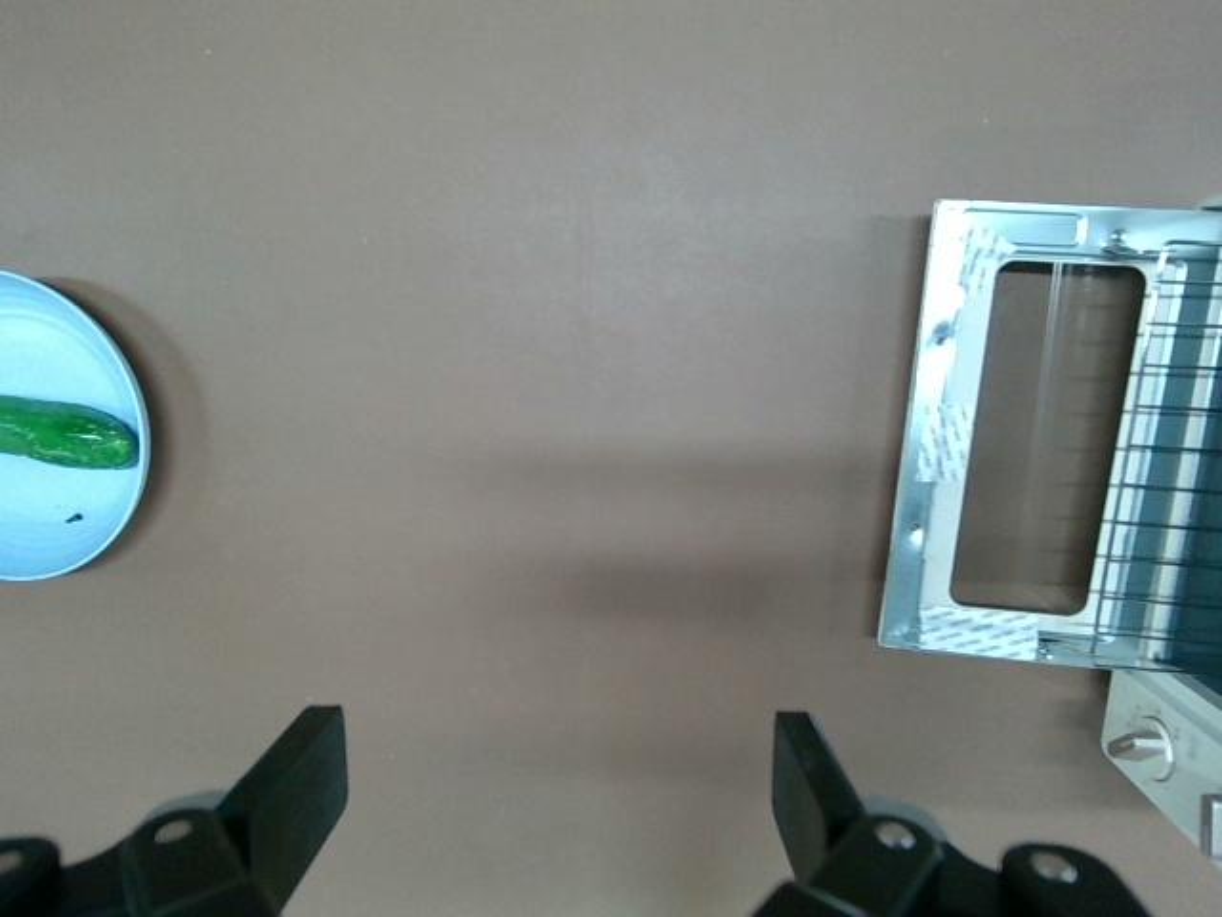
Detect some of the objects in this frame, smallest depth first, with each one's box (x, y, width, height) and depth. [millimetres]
1. white toaster oven: [880, 201, 342, 663], 507 mm
2. green cucumber: [0, 395, 139, 75], 526 mm
3. light blue plate: [0, 271, 151, 310], 563 mm

